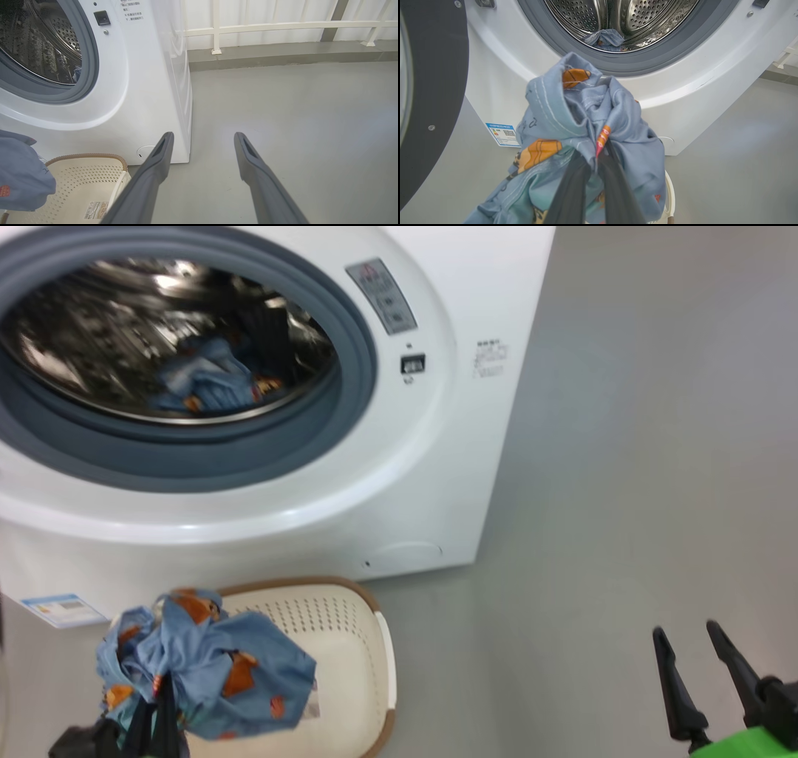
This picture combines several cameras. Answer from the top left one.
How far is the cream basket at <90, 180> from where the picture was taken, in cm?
Roughly 51.4 centimeters from the viewpoint.

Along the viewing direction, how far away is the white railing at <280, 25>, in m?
It's roughly 0.968 meters from the lens.

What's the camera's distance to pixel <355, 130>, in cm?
Looks like 59.3 centimeters.

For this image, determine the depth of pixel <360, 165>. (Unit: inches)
19.2 inches.

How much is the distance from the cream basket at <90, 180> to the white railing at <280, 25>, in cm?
Estimated: 128.2 centimeters.

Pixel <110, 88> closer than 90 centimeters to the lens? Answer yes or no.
yes

